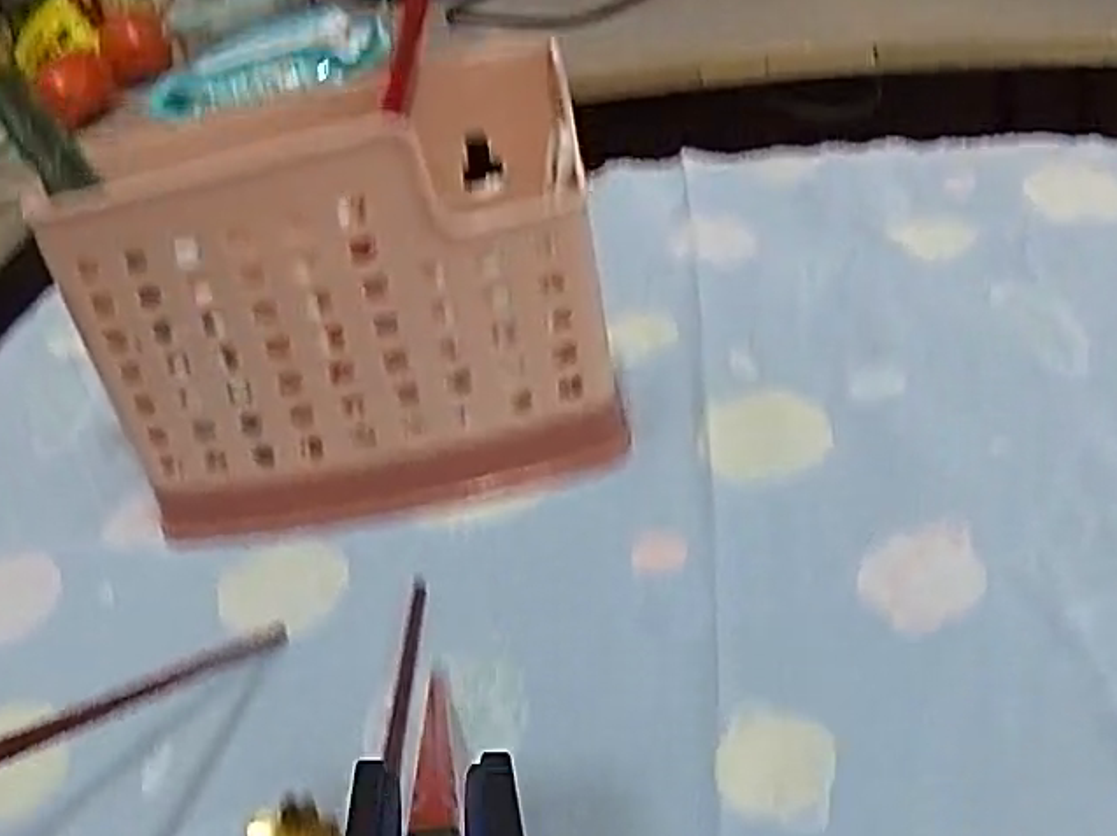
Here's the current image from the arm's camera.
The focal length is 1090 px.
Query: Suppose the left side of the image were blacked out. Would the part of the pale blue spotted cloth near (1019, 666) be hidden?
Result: no
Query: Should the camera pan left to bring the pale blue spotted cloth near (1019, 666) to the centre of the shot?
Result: no
